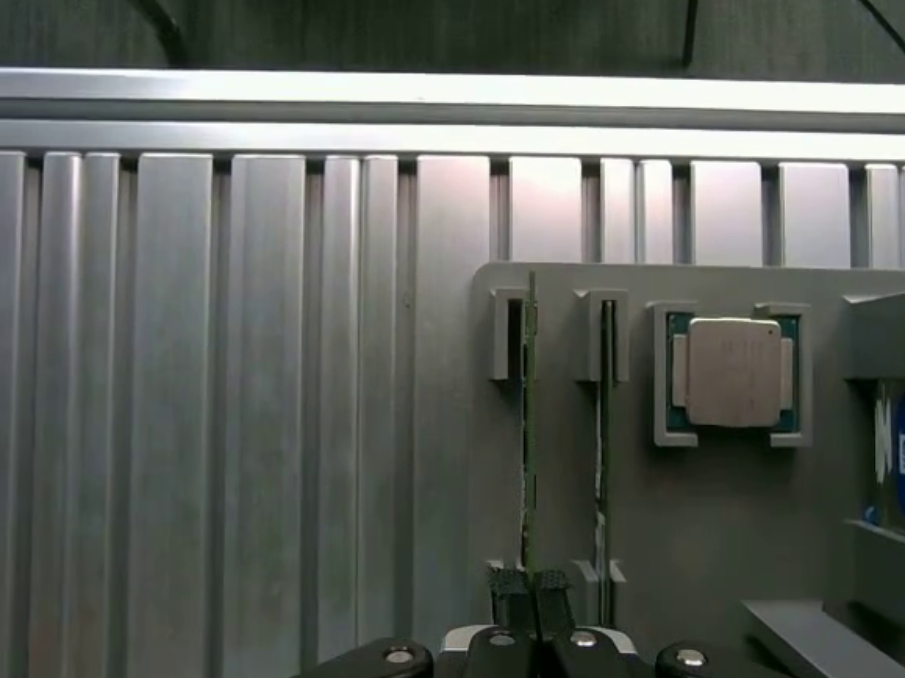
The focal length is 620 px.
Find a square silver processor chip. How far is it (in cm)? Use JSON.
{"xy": [735, 353], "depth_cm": 24.4}
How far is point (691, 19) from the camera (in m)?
1.11
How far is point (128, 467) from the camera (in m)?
0.26
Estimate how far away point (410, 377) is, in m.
0.26
